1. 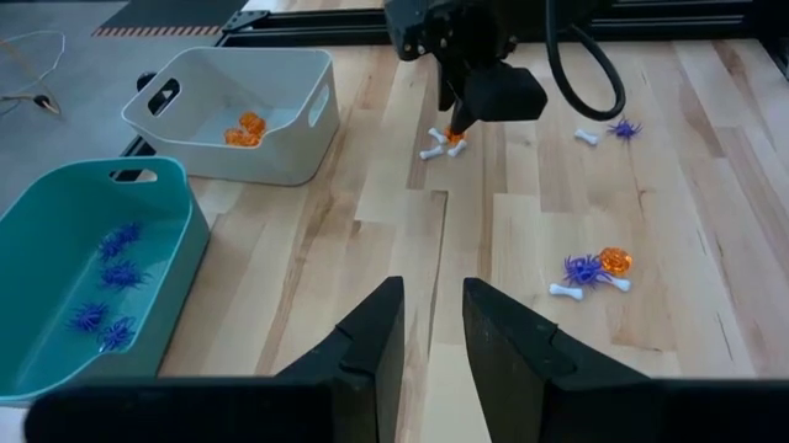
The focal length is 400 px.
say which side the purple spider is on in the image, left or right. left
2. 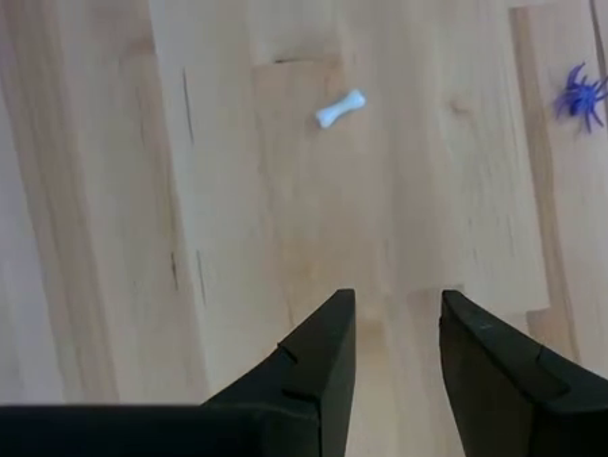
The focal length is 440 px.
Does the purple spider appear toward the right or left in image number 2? right
